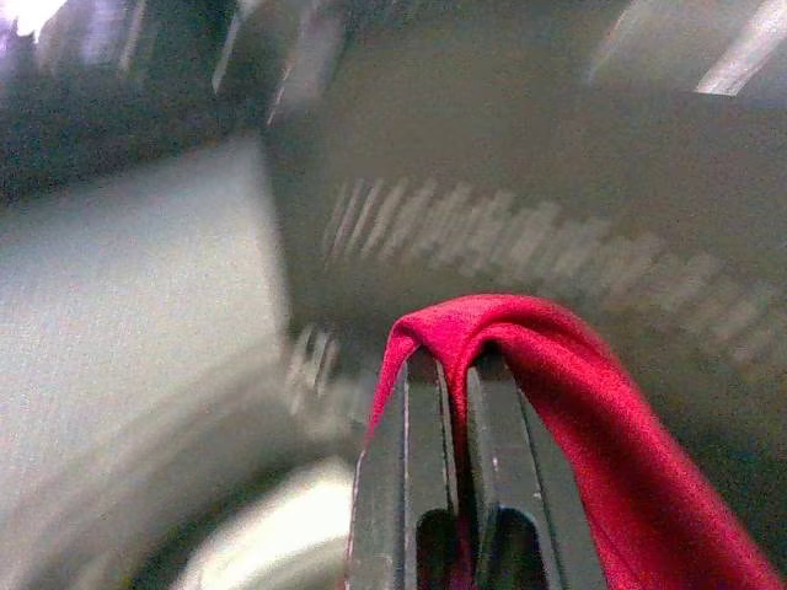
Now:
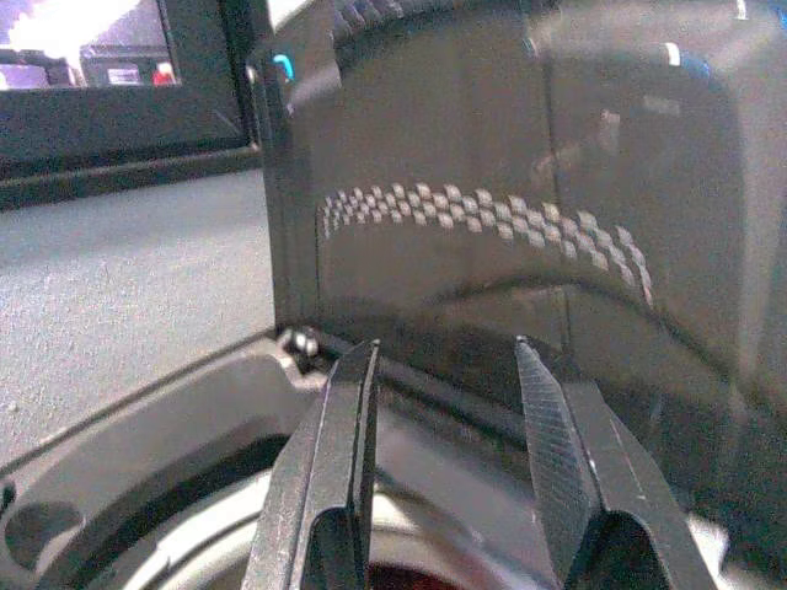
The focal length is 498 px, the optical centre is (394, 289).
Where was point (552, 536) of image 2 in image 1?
on the gripper
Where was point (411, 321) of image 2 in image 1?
hidden
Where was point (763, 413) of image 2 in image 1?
out of view
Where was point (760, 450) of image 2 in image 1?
out of view
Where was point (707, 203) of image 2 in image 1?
out of view
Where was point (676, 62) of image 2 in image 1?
out of view
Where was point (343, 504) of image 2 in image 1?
on the gripper
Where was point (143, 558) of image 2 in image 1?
out of view
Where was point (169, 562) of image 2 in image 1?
out of view
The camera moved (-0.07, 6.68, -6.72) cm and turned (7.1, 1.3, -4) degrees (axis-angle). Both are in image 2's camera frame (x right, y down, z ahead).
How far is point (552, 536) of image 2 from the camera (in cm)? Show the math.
Same point in image 1: it moves with the camera, so can't triangulate
Depth by eye ≈ 8.2 cm
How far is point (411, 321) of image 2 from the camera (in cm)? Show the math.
Same point in image 1: hidden, so can't triangulate
Depth by eye ≈ 39.0 cm
